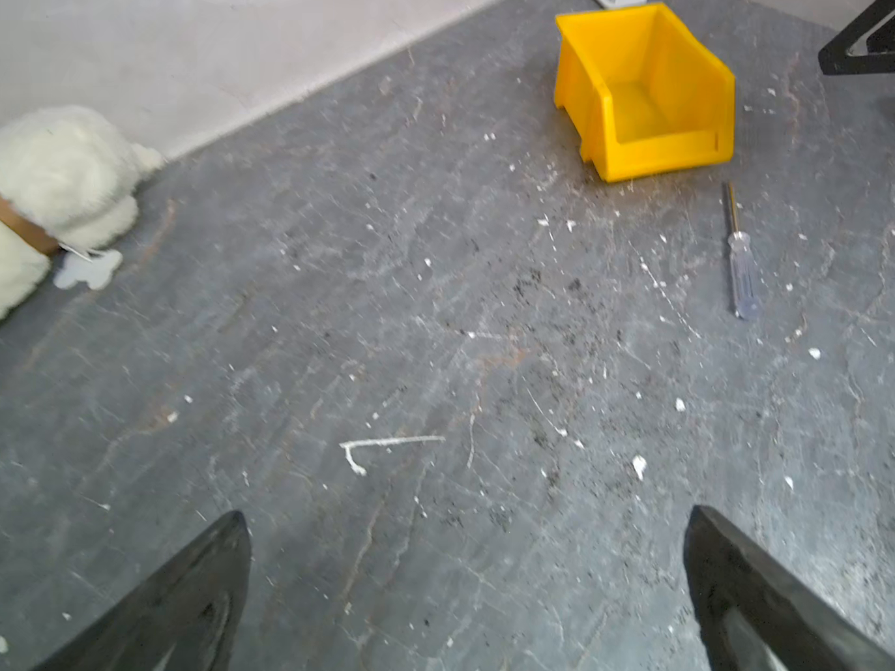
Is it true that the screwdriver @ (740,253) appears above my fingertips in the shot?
Yes.
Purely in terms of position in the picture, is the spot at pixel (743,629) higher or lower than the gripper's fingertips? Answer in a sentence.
In the picture, the spot at pixel (743,629) appears lower than the gripper's fingertips.
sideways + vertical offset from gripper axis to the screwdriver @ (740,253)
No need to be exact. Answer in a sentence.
The in-plane displacement from the gripper axis to the screwdriver @ (740,253) amounts to 23 cm to the right and 5 cm down.
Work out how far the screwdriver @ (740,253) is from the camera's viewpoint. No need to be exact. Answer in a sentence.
The camera is 38 cm from the screwdriver @ (740,253).
